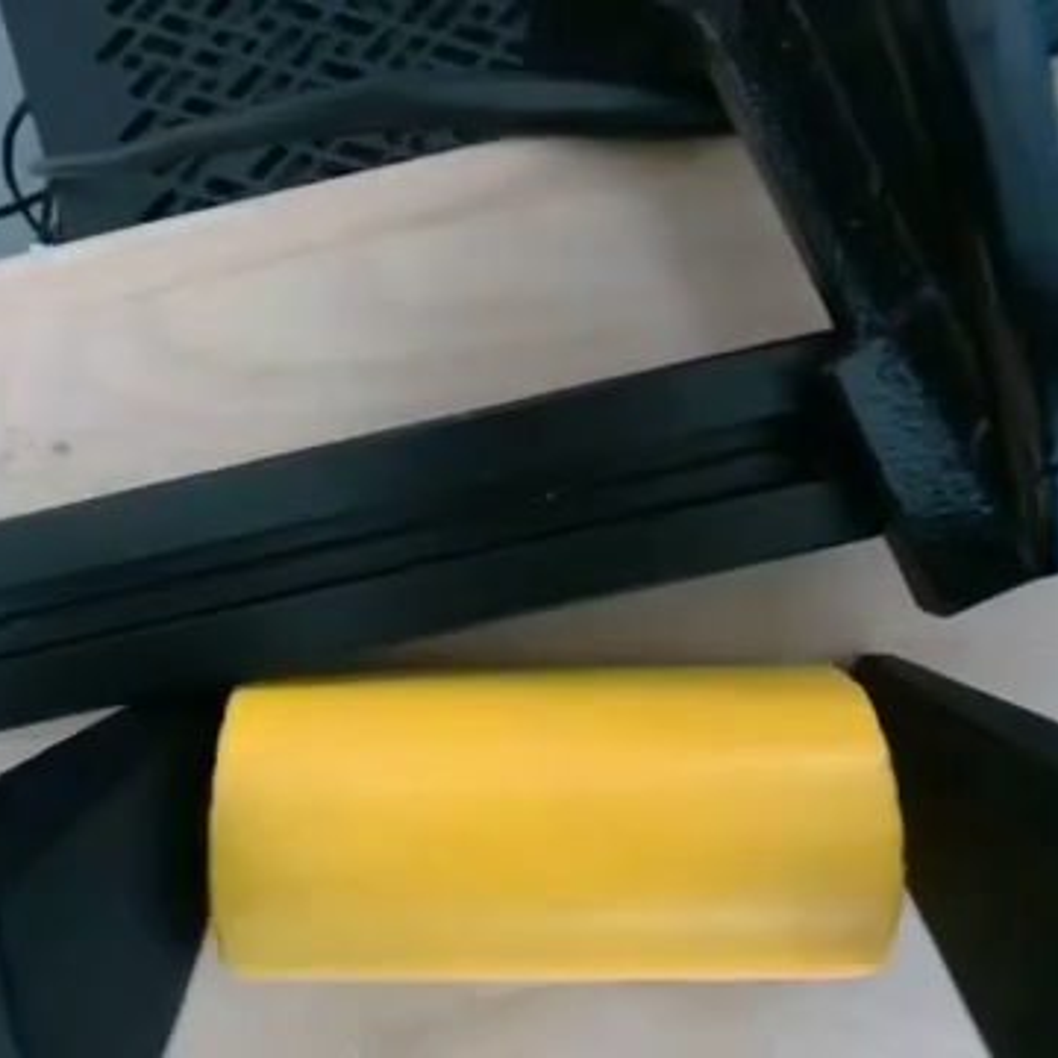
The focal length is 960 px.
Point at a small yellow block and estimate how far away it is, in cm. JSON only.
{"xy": [527, 824], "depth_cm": 8.1}
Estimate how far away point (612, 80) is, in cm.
9.7
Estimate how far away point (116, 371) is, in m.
0.10
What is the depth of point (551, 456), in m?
0.09
